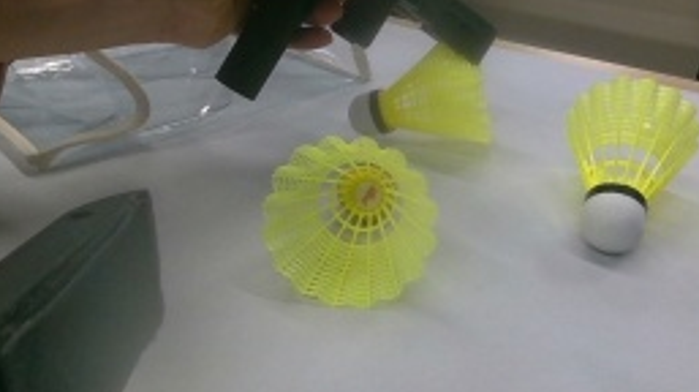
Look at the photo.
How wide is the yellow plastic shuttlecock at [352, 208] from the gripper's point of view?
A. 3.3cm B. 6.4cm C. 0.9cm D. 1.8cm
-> B.
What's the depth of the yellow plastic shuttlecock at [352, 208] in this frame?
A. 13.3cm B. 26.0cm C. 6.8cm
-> B.
